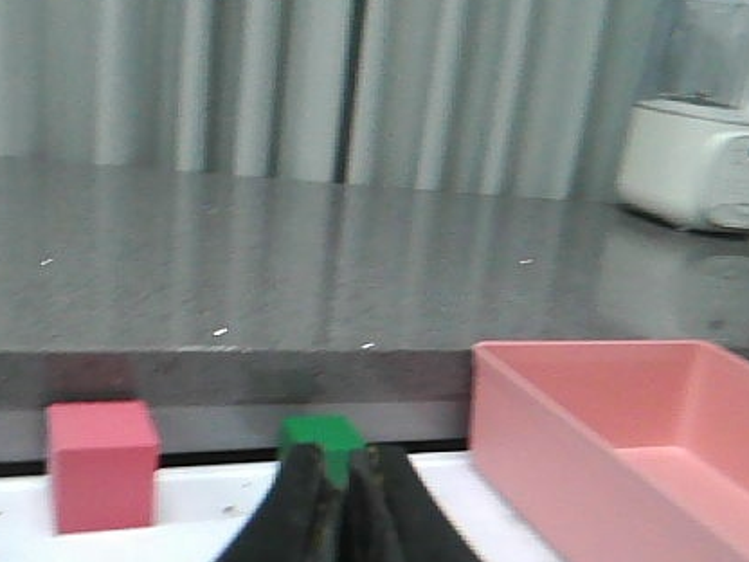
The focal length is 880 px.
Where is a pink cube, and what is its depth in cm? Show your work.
Location: (99, 442)
Endpoints: (102, 402), (107, 528)
Apparent size = √((107 − 102)² + (528 − 402)²) = 126 px
Real size ≈ 8.0 cm
Depth = focal length × real size ÷ apparent size = 880 × 8.0 ÷ 126 = 55.9 cm
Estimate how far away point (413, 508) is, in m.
0.102
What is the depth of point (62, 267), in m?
0.727
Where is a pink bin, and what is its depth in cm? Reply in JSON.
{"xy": [744, 519], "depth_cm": 68.2}
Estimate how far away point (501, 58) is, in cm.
130.8
